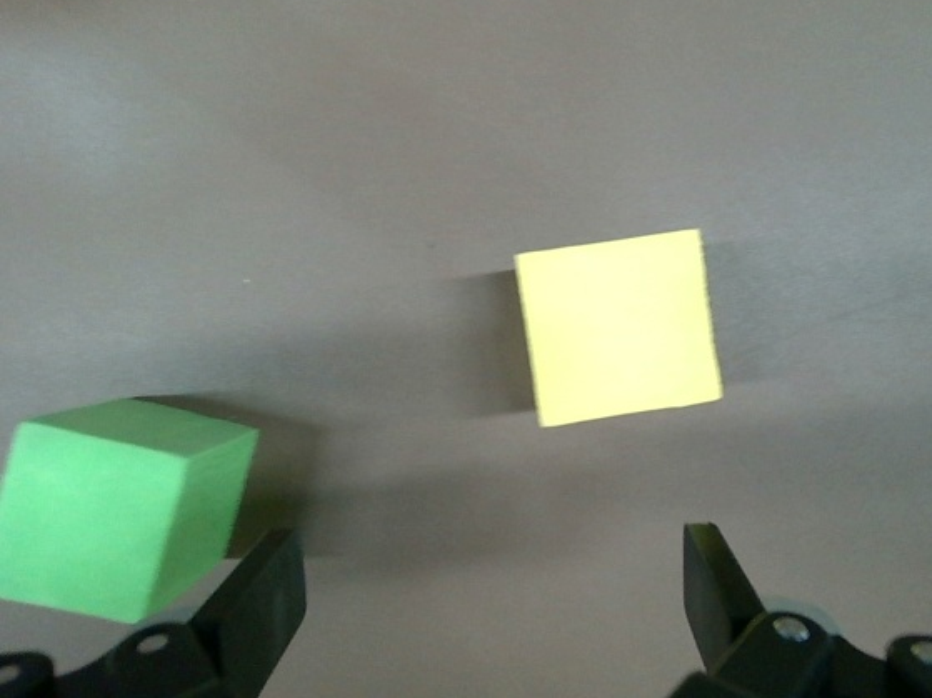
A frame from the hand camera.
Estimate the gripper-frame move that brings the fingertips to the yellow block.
right: 3.9 centimetres, up: 4.8 centimetres, forward: 6.3 centimetres
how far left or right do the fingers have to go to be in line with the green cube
left: 13.1 centimetres
